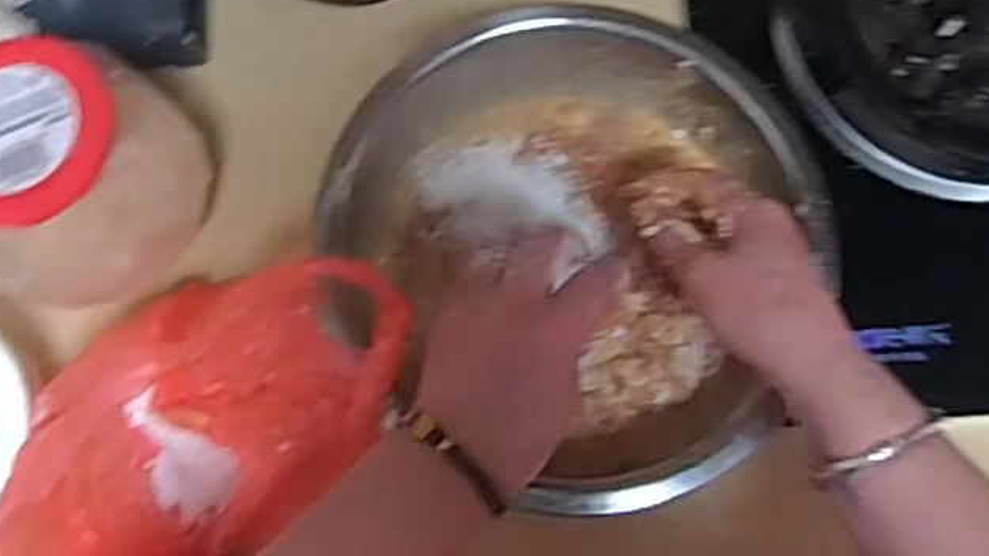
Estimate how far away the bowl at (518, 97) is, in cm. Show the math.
Edges: (432, 34), (759, 446)
Actual size ≈ 30.1 cm
Size in pixels = √((759 − 432)² + (446 − 34)²) = 526 px
Focal length ≈ 960 px
Depth = focal length × actual size / size in pixels = 960 × 30.1 / 526 = 54.9 cm
